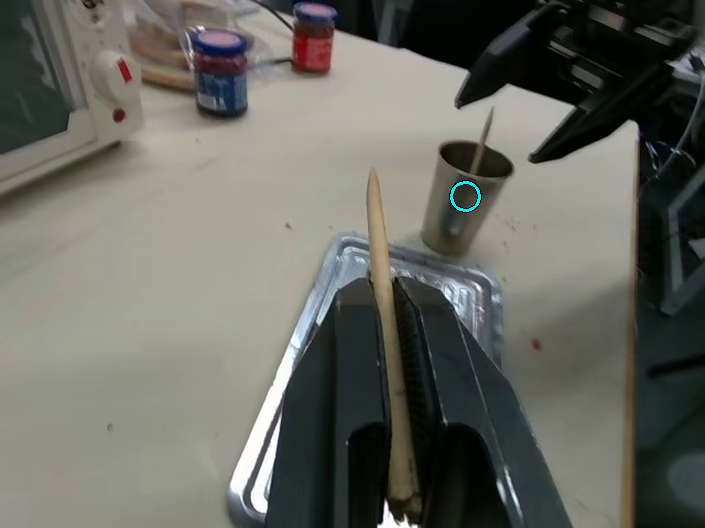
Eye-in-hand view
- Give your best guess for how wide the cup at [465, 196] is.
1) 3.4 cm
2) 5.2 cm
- 2
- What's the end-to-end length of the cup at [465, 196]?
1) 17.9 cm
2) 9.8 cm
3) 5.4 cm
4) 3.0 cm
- 2
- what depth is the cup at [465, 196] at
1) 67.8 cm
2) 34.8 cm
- 2
